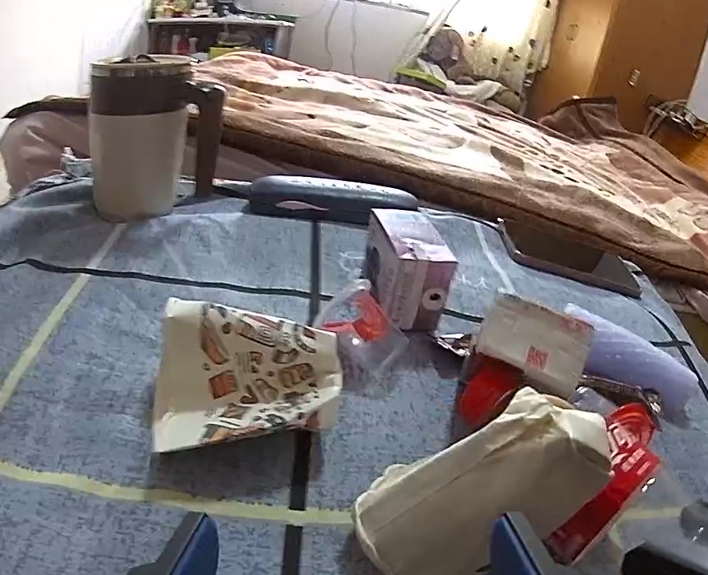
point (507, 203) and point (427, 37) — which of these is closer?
point (507, 203)

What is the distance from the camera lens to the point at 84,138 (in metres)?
0.639

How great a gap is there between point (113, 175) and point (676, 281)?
0.963 m

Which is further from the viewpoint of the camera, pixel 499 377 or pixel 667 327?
pixel 667 327

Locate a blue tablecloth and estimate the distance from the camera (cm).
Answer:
(45,481), 15.9 cm

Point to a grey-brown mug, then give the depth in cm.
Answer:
(140, 137), 33.3 cm

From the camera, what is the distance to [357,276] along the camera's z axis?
13.61 inches

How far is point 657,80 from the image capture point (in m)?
1.876

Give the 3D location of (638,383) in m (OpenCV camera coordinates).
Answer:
(0.196, 0.056, 0.286)

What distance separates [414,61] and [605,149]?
1.217 meters

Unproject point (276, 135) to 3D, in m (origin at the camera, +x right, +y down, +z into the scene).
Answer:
(-0.116, -0.237, 0.714)

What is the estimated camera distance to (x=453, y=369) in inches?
10.85

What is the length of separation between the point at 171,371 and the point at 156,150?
211mm

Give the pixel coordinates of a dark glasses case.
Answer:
(326,194)

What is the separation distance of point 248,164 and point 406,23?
2342 mm

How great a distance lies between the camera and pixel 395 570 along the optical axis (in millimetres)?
146

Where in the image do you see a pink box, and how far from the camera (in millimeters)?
(409, 262), 270 millimeters

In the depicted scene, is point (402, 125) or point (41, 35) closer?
point (402, 125)

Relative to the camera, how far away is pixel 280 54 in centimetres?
243.6

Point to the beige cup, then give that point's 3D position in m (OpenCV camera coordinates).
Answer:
[477, 504], at (0.040, 0.068, 0.140)

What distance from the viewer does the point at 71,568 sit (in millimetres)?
130

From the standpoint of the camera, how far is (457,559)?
141 mm

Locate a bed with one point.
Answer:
[515, 143]
